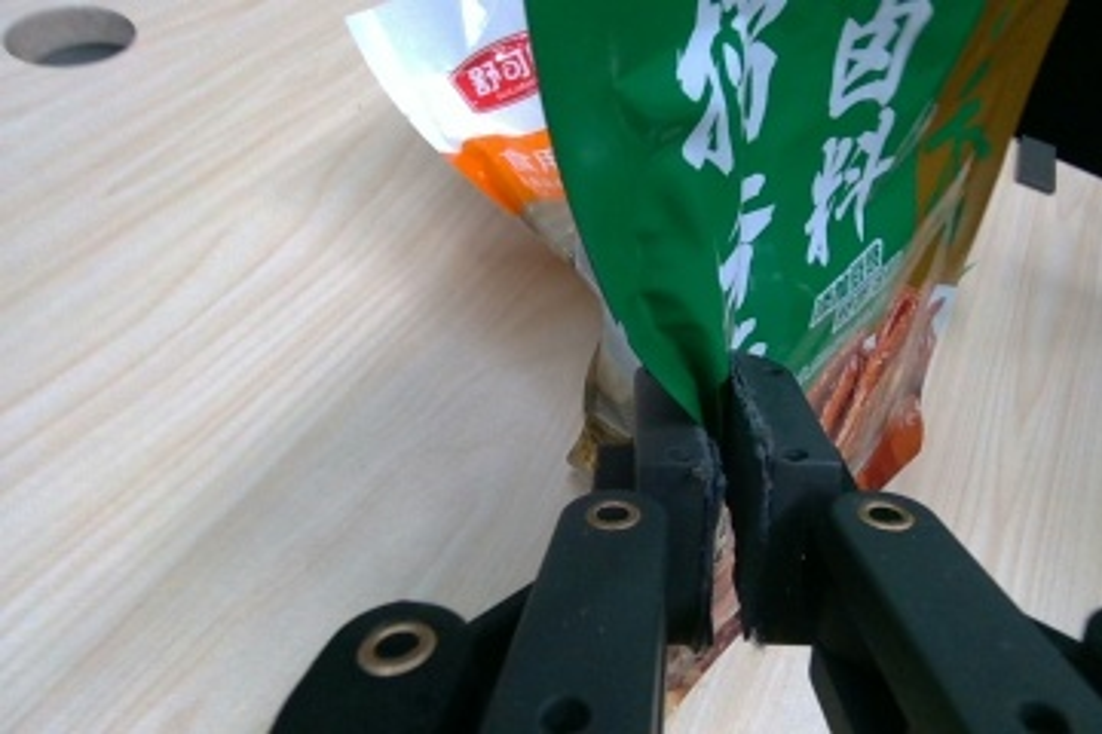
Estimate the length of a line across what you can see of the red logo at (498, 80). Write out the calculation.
Physical size ≈ 1.9 cm
Opposite edges: (487, 51), (507, 102)
Apparent size = √((507 − 487)² + (102 − 51)²) = 55 px
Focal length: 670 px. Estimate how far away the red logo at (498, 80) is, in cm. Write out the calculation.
Depth = focal length × physical size ÷ apparent size = 670 × 1.9 ÷ 55 = 23.1 cm
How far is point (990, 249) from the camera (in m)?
0.323
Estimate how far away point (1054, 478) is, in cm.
25.3
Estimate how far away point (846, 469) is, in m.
0.079
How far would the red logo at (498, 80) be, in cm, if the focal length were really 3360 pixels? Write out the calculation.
Depth = focal length × physical size ÷ apparent size = 3360 × 1.9 ÷ 55 = 116.1 cm
